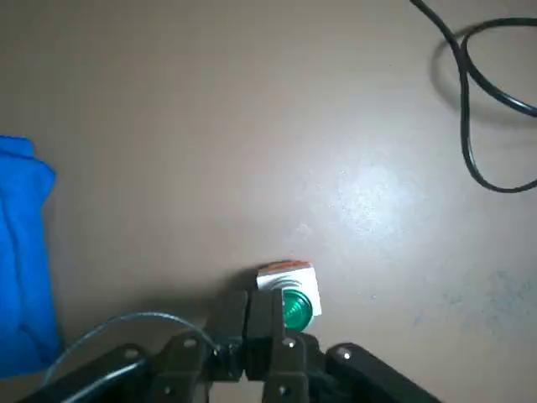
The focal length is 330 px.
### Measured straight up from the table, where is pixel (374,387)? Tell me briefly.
Its height is 16.4 centimeters.

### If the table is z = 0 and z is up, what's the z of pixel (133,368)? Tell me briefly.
Its height is 16.0 centimeters.

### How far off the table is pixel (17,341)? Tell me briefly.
Its height is 2.5 centimeters.

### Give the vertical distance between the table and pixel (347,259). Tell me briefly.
Its height is 0.0 centimeters.

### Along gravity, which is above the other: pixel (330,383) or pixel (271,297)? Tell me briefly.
It's pixel (330,383).

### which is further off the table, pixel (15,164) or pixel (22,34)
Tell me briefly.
Pixel (15,164) is higher.

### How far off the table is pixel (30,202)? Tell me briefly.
It's 1.5 centimeters up.

